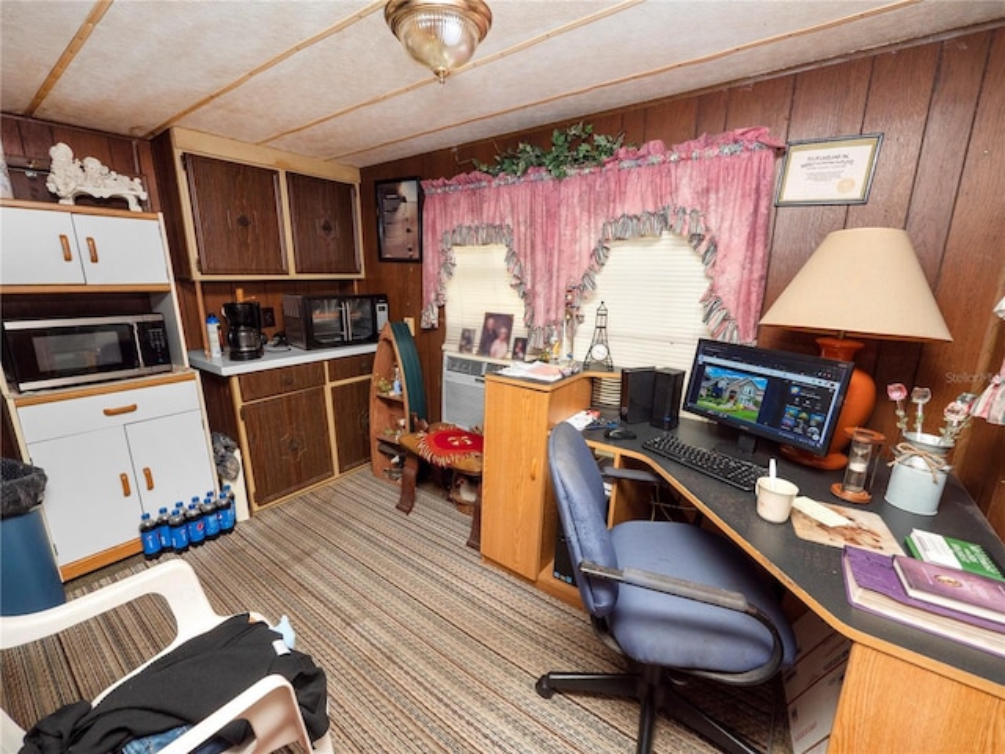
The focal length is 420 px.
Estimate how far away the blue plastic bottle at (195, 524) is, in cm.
231.8
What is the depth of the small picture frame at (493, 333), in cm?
269.9
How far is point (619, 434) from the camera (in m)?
1.759
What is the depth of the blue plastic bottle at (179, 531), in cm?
227.1
